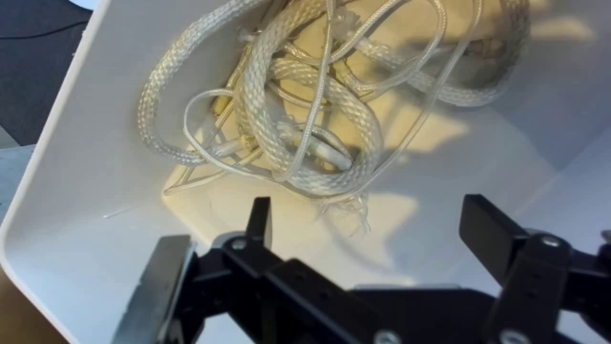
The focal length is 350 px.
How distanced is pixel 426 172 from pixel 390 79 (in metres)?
0.084

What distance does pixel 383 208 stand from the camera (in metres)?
0.313

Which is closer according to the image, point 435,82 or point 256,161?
point 435,82

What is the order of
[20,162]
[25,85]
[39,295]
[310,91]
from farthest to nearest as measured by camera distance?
[25,85] > [20,162] > [310,91] > [39,295]

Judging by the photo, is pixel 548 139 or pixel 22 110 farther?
pixel 22 110

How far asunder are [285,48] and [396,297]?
0.868ft

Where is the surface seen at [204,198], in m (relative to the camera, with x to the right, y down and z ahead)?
(-0.105, 0.026, 0.367)

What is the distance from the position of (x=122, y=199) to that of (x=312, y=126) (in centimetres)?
19.5

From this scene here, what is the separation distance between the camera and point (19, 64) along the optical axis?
1283 millimetres

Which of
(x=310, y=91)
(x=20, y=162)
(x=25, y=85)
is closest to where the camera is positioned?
(x=310, y=91)

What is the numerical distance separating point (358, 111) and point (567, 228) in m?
0.190

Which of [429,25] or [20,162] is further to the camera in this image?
[20,162]

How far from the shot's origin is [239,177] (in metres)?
0.350

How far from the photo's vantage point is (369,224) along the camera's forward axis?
0.320 meters

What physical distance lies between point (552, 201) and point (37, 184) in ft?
1.246

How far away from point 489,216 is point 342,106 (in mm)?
189

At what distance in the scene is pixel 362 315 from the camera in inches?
3.10

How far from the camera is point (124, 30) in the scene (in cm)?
21.2

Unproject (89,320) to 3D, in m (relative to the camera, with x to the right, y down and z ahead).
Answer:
(-0.155, 0.106, 0.253)

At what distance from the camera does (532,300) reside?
0.082 metres

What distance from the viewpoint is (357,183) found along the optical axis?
31.5 centimetres

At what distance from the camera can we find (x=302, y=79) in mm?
312

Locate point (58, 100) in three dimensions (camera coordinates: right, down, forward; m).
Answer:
(-0.151, -0.044, 0.215)
